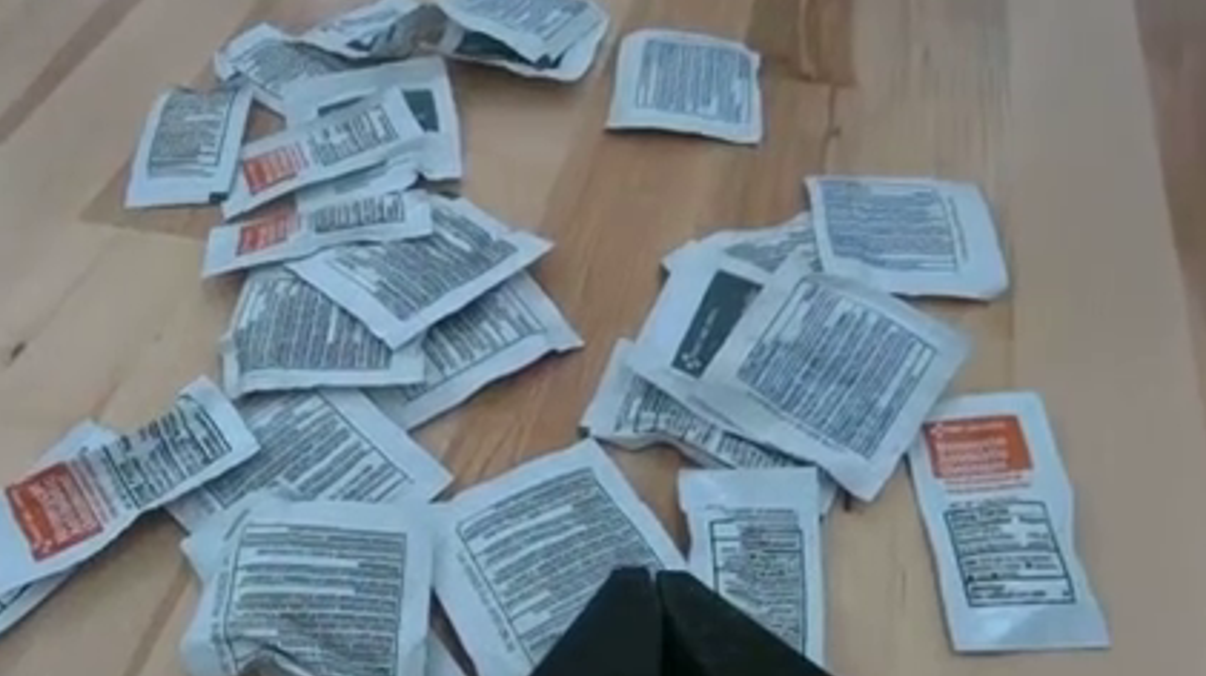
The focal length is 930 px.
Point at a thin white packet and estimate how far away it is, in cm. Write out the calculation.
Pixel: (688, 75)
Opposite edges: (617, 76), (759, 93)
Apparent size = sqrt((759 - 617)^2 + (93 - 76)^2) = 143 px
Physical size ≈ 4.6 cm
Depth = focal length * physical size / apparent size = 930 * 4.6 / 143 = 29.9 cm
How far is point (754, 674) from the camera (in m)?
0.077
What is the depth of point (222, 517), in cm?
20.5
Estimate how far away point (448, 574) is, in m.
0.195
